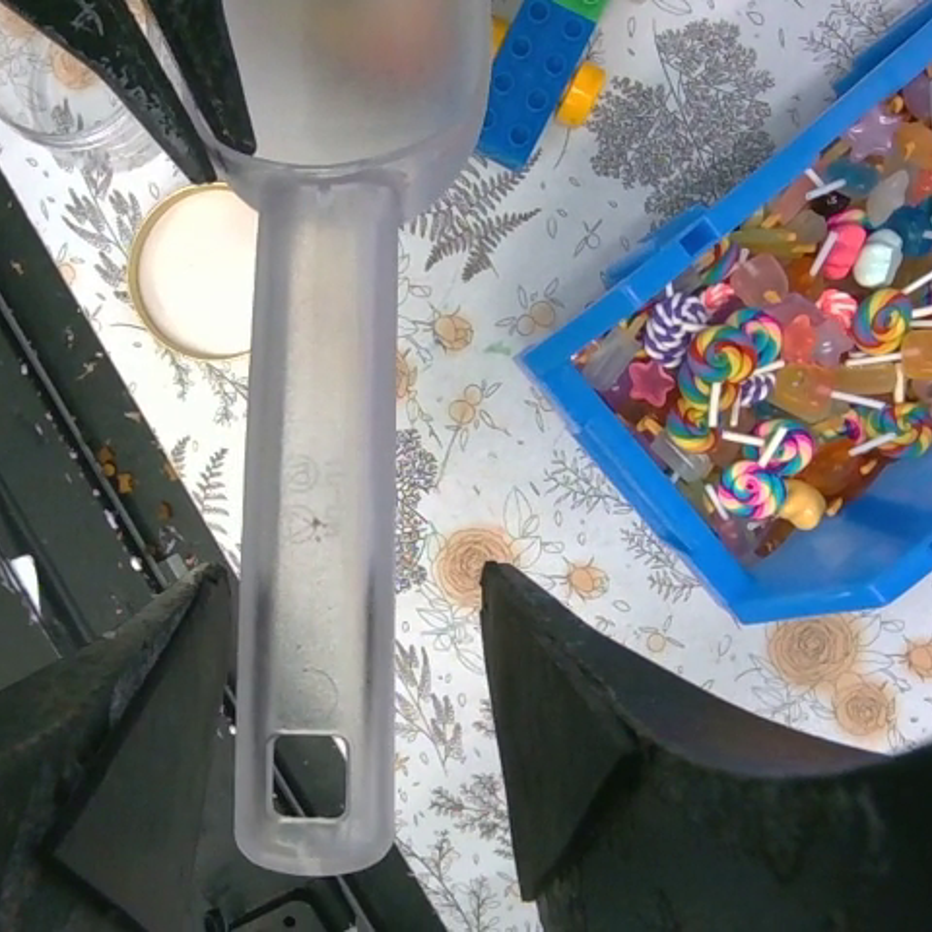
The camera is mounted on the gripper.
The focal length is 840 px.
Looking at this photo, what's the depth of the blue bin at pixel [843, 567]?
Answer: ~32.0 cm.
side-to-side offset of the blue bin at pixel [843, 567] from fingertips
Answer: Right by 18.7 cm.
